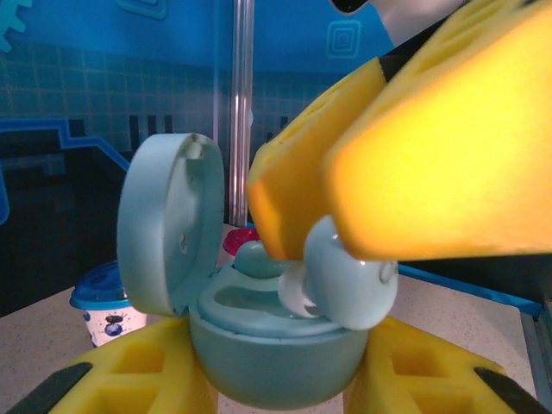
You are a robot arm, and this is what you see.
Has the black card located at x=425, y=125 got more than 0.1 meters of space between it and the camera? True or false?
There isn't a black card in this view.

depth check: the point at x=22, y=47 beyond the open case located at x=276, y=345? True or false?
true

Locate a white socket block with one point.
I can't find the white socket block in this picture.

